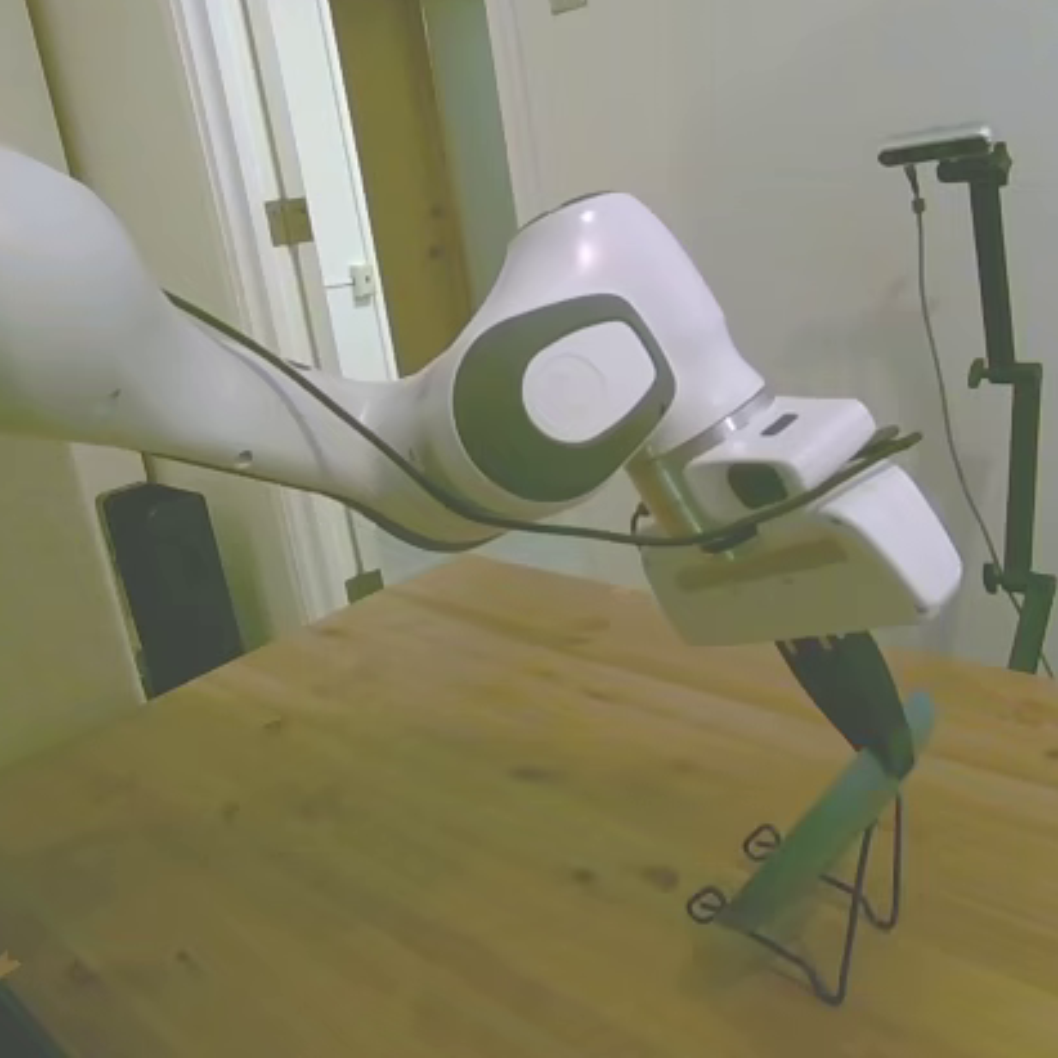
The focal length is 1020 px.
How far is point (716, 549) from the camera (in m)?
0.525
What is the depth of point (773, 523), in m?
0.488
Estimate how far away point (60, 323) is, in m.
0.362
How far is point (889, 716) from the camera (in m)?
0.541
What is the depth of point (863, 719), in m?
0.542
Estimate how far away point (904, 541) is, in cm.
45.9
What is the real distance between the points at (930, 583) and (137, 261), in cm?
36.5
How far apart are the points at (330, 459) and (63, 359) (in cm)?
16.2
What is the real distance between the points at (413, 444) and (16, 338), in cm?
17.4
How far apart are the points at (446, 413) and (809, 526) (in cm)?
18.0
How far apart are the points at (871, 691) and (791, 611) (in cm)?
6.1
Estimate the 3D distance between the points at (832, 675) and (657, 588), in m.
0.118
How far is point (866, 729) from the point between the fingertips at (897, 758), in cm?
2.9
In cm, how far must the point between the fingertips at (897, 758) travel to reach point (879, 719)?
3.7
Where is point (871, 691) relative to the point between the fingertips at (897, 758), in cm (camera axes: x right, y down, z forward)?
-2.0, -4.2, -2.2
